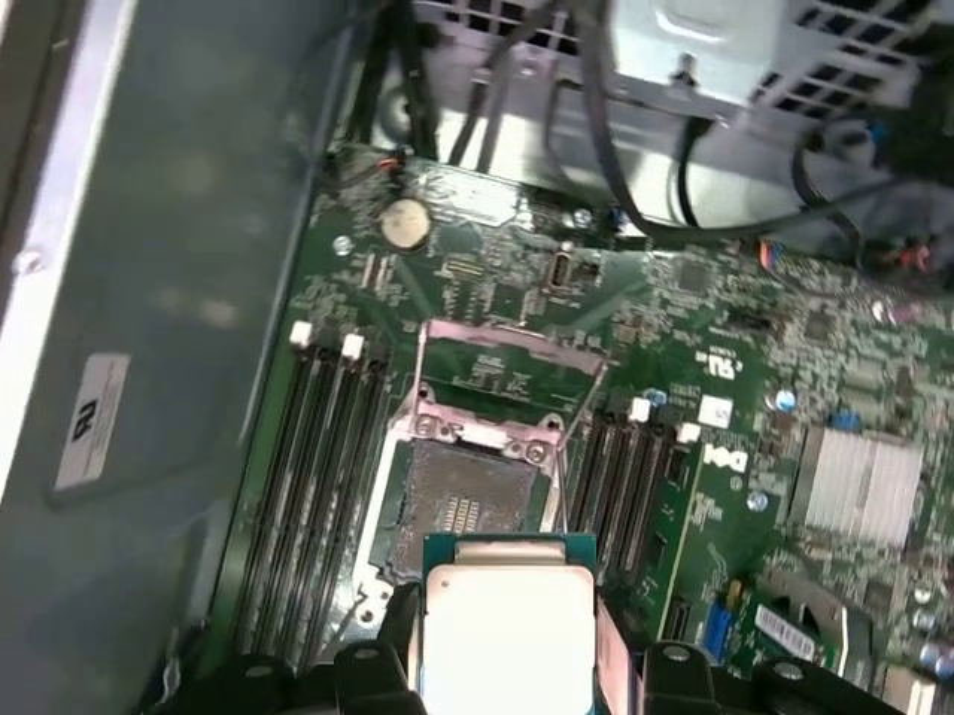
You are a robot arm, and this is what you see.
The heatsink measures 4.4 cm across.
The distance from the camera to the heatsink is 23.9 cm.
Looking through the camera, the open socket is about 24.3 cm away.
